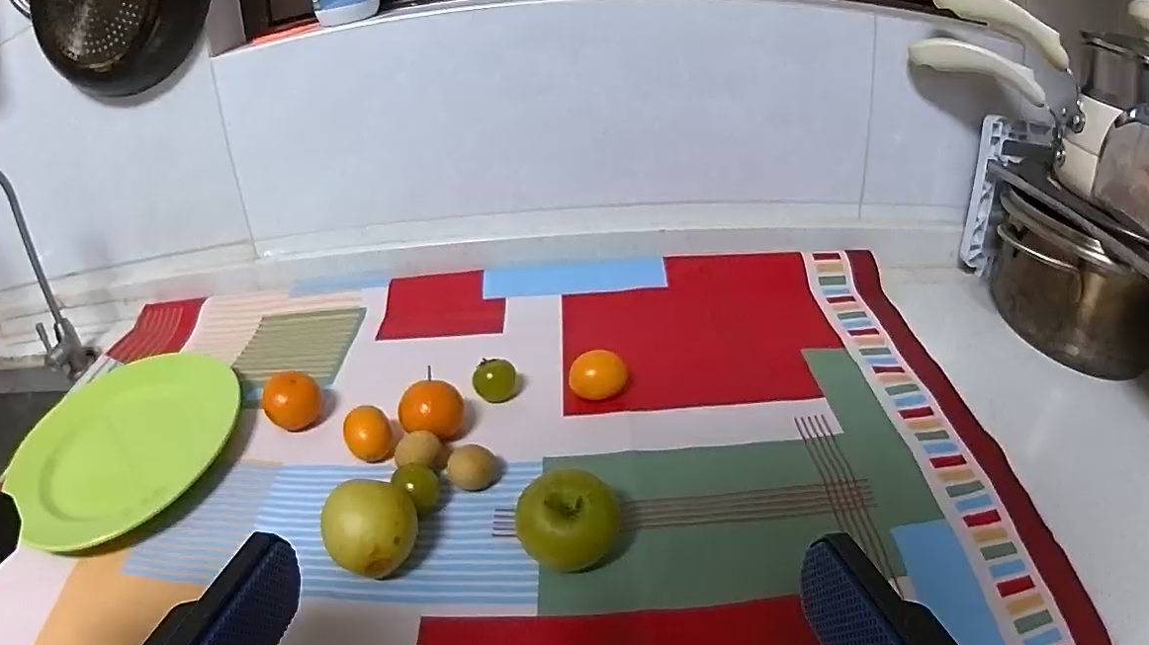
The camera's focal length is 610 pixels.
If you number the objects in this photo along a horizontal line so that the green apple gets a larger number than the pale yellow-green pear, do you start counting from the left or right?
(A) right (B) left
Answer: B
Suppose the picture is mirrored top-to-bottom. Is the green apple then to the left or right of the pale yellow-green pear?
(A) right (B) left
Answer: A
